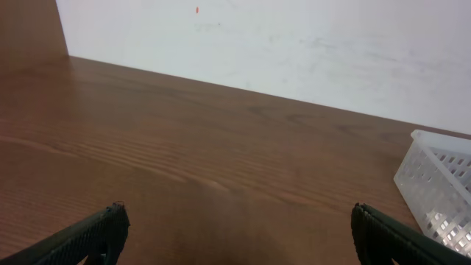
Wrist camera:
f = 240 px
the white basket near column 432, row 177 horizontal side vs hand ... right
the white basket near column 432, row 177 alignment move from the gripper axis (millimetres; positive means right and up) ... (246, -110)
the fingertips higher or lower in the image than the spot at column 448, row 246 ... higher
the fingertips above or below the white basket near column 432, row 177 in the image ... below
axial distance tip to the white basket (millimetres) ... 172
